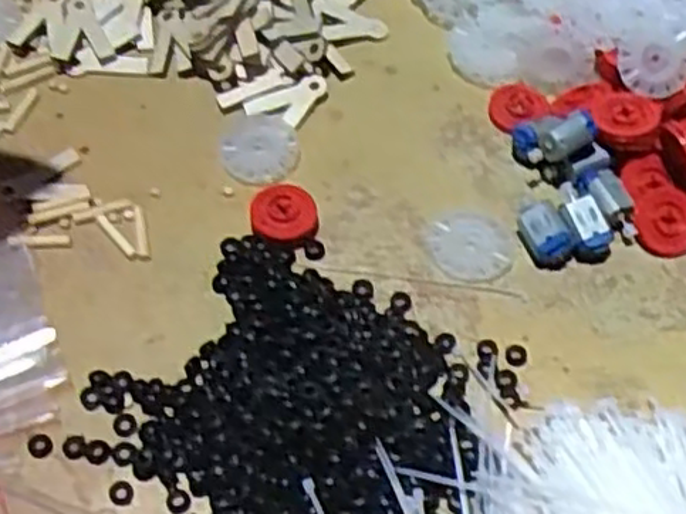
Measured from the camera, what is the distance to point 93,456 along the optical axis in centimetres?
38.1

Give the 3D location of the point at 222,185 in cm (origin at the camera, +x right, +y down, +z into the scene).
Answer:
(-6.1, -3.6, 45.5)

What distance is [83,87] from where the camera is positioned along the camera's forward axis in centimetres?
49.0

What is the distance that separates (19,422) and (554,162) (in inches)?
10.95

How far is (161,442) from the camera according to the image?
14.95 inches

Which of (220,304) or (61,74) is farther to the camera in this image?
(61,74)

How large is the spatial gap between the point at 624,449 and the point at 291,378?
0.467 feet

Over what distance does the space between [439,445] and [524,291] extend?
94mm

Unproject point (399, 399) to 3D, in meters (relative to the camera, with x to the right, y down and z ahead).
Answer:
(0.024, 0.061, 0.387)

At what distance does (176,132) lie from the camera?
18.72 inches

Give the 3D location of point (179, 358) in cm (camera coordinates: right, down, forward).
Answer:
(-7.3, 4.5, 40.3)

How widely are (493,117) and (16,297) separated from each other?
26.0cm

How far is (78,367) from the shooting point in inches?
15.77

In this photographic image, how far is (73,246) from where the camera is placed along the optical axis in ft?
1.43

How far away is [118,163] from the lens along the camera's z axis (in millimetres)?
462

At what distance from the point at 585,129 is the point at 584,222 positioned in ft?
0.16

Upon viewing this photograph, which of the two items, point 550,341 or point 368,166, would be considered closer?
point 550,341

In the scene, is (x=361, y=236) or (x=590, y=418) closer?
(x=590, y=418)

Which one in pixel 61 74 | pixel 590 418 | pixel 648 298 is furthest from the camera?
pixel 61 74

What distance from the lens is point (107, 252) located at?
1.431 ft

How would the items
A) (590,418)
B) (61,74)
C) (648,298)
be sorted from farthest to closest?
1. (61,74)
2. (648,298)
3. (590,418)

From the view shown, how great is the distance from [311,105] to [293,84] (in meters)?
0.02

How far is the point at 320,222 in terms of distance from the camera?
17.49 inches
